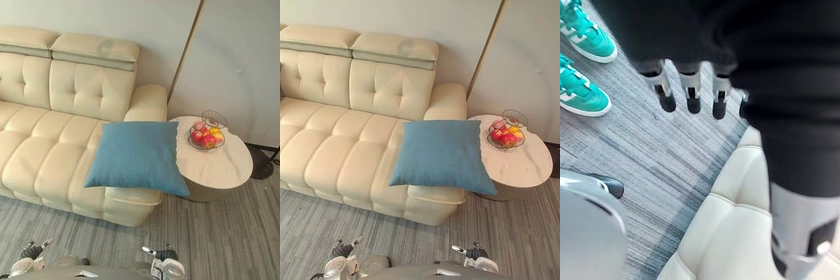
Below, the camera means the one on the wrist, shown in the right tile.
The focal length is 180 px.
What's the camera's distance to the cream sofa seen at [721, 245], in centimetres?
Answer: 35.7 cm
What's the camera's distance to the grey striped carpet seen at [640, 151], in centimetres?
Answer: 53.5 cm
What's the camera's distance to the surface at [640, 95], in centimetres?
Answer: 55.6 cm
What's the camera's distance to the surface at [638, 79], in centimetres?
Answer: 55.9 cm
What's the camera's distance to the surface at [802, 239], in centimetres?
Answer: 8.5 cm
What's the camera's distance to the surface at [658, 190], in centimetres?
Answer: 53.9 cm
